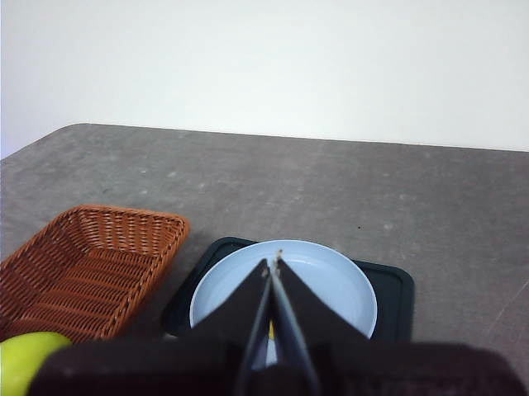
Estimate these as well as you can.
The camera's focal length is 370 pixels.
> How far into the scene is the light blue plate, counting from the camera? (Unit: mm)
444 millimeters
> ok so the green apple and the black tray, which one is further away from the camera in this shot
The black tray
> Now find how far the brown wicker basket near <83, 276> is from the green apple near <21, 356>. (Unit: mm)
188 millimeters
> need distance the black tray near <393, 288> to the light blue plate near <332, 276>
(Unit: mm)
72 millimeters
